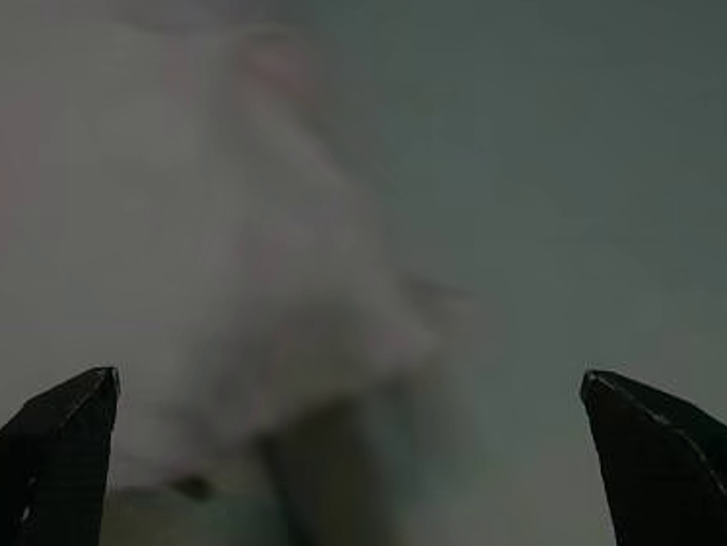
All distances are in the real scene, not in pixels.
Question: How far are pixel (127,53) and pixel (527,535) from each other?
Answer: My estimate is 10.6 inches.

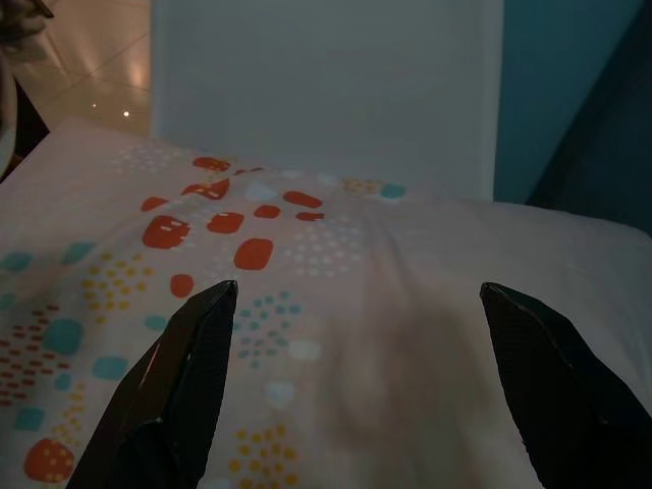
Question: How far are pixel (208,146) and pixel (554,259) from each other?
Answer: My estimate is 14.7 inches.

